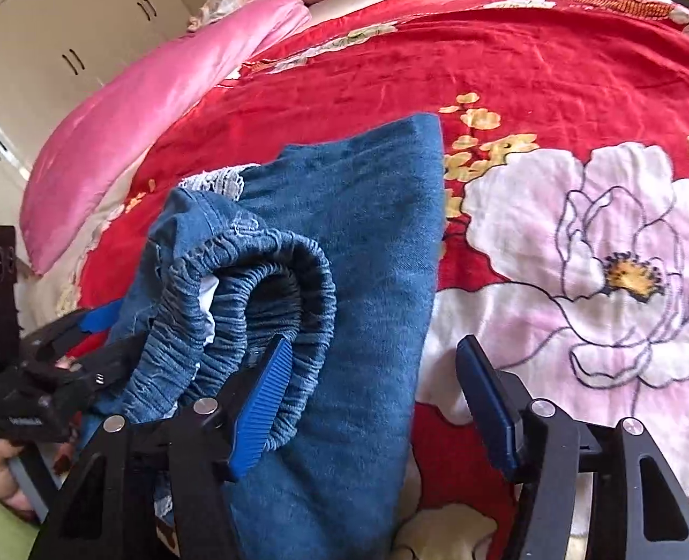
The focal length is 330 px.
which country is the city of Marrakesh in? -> Marrakesh is in Morocco.
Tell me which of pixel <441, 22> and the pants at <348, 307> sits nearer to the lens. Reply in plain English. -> The nearer one is the pants at <348, 307>.
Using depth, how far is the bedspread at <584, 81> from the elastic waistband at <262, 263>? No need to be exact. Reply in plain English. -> Roughly 24 centimeters in a straight line.
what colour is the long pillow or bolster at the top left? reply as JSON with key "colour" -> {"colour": "pink"}
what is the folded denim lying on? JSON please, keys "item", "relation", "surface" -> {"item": "folded denim", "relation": "on", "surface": "red floral bedspread"}
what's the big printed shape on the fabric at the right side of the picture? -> a pale pink and white flower
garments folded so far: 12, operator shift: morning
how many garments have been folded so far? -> 12 garments have been folded so far.
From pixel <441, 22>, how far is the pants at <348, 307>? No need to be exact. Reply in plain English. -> Around 37 centimeters, point to point.
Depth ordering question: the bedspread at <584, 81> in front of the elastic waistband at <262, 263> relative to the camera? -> No
